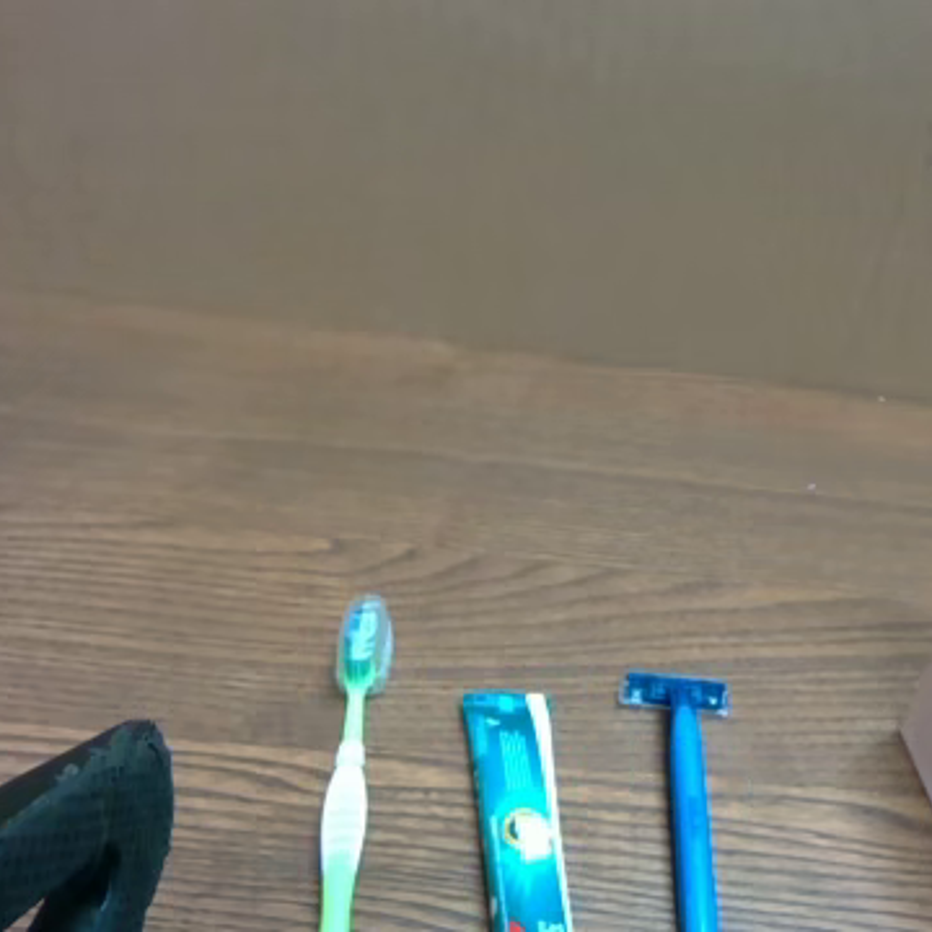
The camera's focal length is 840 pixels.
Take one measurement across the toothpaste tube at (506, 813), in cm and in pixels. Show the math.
Real size ≈ 2.4 cm
Edge pixels: (479, 816), (557, 808)
Apparent size = √((557 - 479)² + (816 - 808)²) = 78 px
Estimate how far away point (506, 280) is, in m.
0.58
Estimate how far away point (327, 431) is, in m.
0.48
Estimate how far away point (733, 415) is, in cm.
57.0
